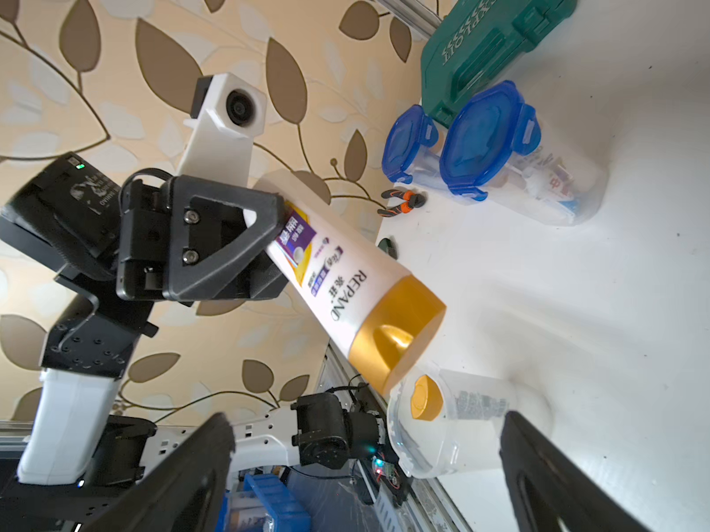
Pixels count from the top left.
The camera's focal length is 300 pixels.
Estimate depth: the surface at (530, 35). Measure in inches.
The camera is 15.0 inches from the surface at (530, 35).
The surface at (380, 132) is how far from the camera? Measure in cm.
Roughly 70.1 centimeters.
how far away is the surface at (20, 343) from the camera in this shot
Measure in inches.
22.4 inches from the camera.
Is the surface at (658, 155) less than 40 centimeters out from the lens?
Yes.
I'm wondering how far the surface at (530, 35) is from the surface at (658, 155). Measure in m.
My estimate is 0.238 meters.
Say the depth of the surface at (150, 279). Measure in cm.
I'd say 18.2 centimeters.
